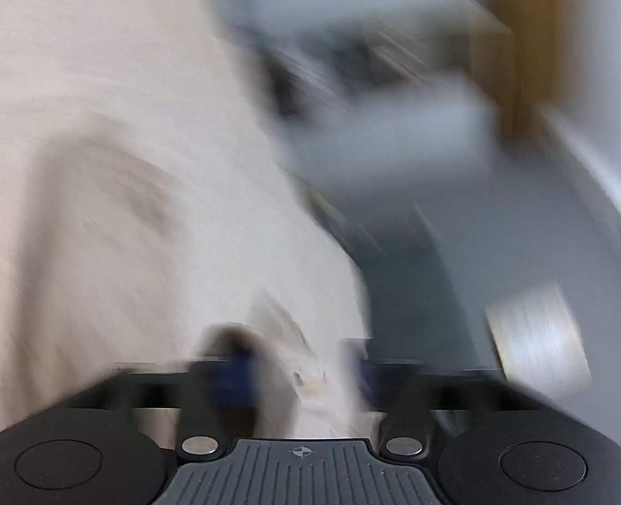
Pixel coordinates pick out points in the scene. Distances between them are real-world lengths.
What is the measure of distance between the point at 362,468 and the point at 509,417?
0.117 ft

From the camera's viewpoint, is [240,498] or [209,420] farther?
[209,420]

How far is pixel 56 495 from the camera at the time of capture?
3.5 cm

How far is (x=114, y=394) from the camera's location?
7.4cm

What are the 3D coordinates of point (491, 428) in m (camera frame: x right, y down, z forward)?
(0.039, 0.037, 0.059)

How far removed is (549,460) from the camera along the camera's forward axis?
4.6 cm

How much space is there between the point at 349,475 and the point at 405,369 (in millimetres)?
49

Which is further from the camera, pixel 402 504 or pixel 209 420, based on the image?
pixel 209 420

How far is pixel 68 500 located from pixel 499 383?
102 mm

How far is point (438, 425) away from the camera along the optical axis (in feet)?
0.22

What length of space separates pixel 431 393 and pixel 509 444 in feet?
0.10

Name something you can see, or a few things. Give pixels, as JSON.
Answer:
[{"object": "pale roll", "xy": [537, 338]}]

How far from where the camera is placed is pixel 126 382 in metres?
0.08

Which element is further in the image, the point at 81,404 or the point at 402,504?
the point at 81,404

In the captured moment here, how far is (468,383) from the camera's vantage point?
0.274 ft

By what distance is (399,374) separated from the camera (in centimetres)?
9.2

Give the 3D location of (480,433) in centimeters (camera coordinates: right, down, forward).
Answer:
(3.6, 3.7, 5.8)

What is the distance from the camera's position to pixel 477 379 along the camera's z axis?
0.275ft
